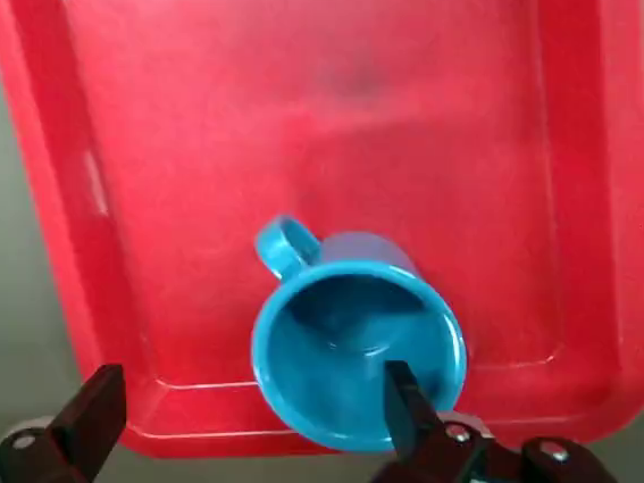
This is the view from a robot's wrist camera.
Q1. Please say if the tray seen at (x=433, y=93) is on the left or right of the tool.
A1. right

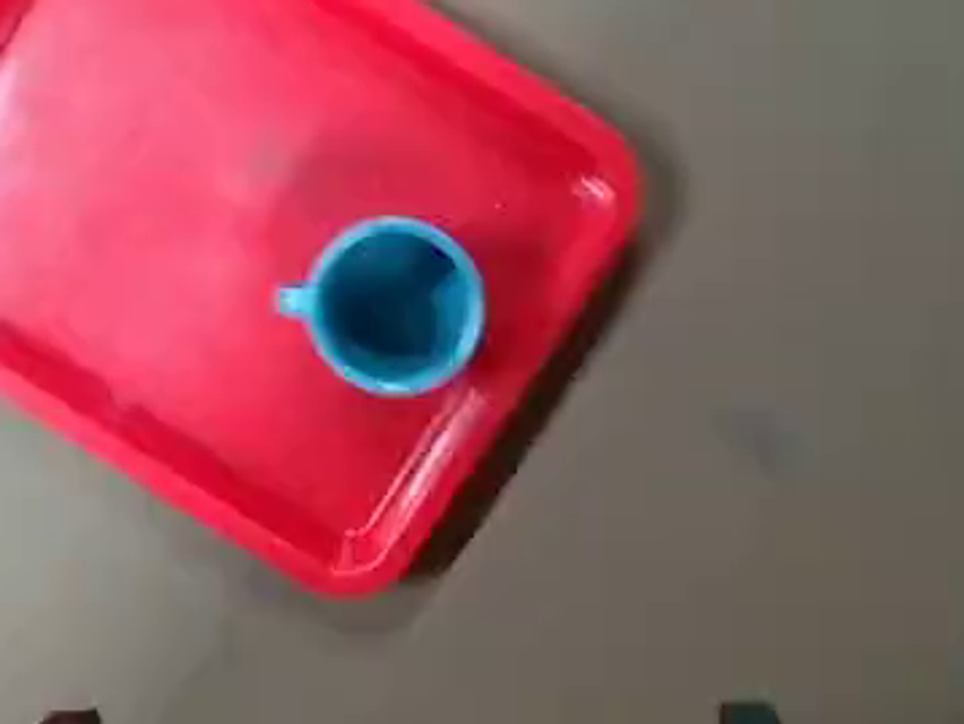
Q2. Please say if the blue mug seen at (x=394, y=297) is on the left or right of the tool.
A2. left

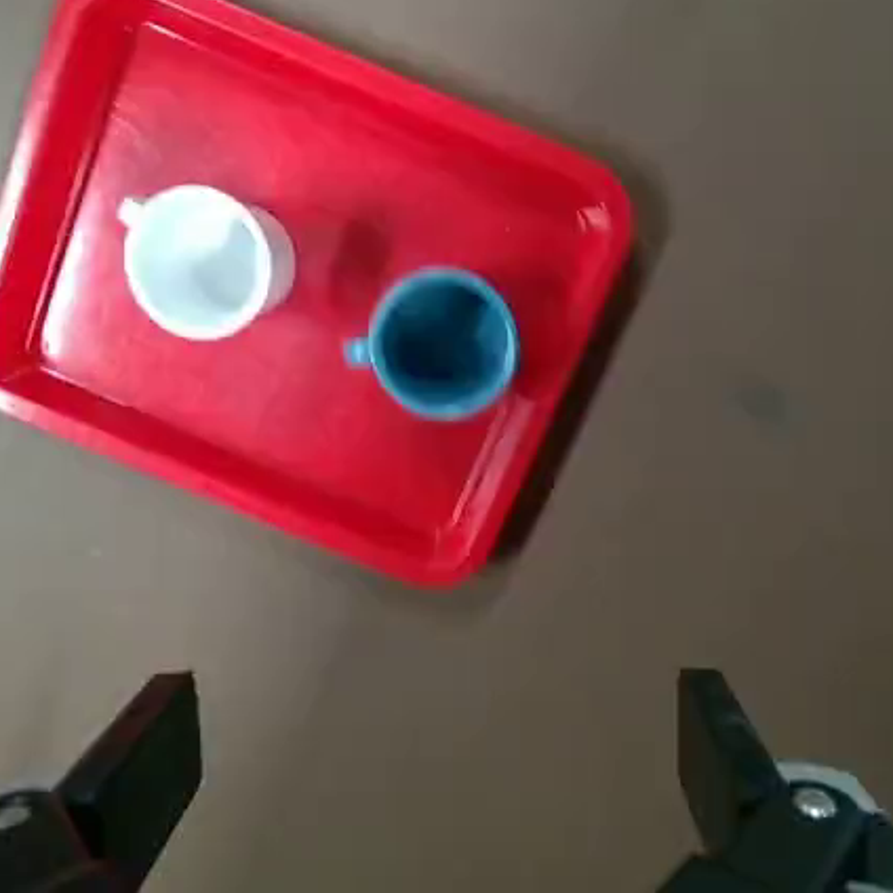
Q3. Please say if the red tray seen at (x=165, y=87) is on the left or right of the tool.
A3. left

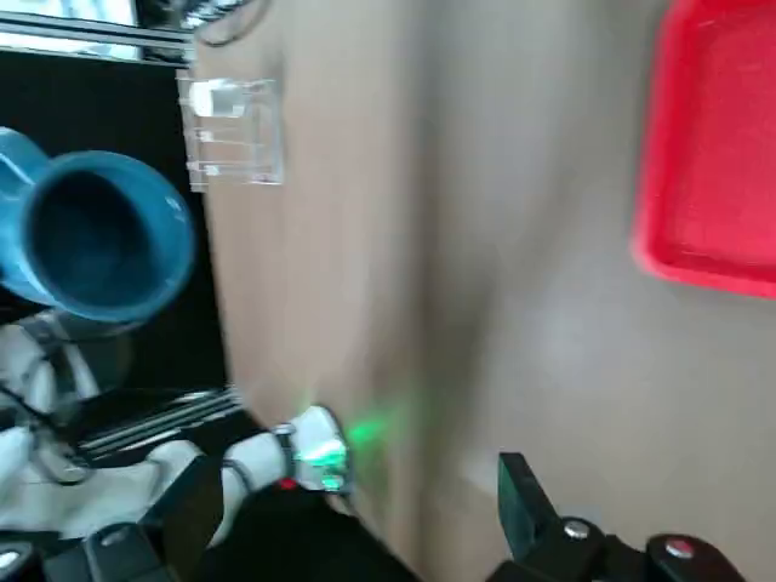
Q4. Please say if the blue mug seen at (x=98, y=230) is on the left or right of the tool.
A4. left

